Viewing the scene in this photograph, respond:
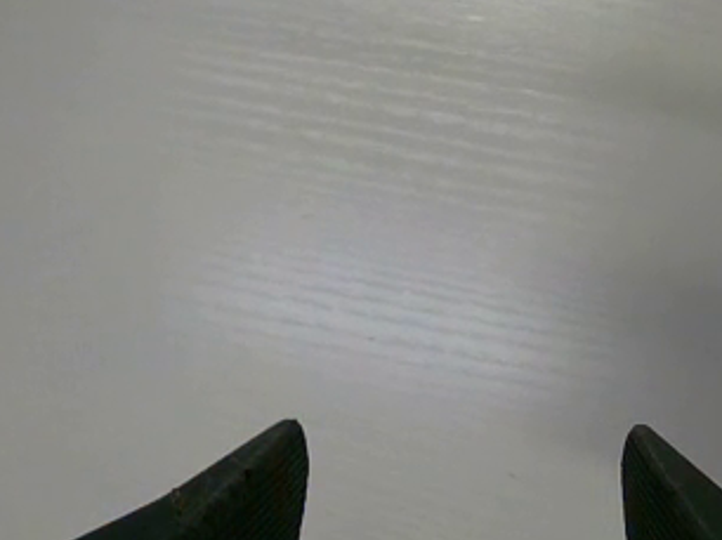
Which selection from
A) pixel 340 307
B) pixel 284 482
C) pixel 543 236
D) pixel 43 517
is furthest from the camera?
pixel 43 517

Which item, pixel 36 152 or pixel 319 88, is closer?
pixel 319 88

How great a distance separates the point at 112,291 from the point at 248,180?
58mm

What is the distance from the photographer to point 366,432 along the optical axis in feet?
0.849

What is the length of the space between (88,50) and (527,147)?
116mm

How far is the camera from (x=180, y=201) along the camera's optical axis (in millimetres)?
255

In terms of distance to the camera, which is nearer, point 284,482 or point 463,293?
point 284,482

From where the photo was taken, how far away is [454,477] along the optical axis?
0.253 meters

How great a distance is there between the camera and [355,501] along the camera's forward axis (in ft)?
0.879

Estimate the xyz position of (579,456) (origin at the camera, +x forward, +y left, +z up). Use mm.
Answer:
(236, -57, -49)

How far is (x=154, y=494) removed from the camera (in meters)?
0.295

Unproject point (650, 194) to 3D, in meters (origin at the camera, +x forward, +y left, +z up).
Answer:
(0.208, -0.066, 0.018)

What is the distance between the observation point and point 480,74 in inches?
8.42

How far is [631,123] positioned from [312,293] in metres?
0.094

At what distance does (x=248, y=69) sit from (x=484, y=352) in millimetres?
91

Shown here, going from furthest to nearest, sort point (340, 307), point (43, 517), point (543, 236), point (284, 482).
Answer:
point (43, 517)
point (340, 307)
point (543, 236)
point (284, 482)

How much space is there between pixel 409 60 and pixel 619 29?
0.049 metres

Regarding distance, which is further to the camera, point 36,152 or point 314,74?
point 36,152

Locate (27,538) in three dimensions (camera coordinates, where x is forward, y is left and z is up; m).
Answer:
(0.323, 0.111, -0.091)

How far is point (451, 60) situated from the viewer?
215 millimetres

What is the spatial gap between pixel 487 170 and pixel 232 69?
0.068 m

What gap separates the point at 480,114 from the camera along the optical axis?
0.217 m

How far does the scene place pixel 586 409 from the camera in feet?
0.758
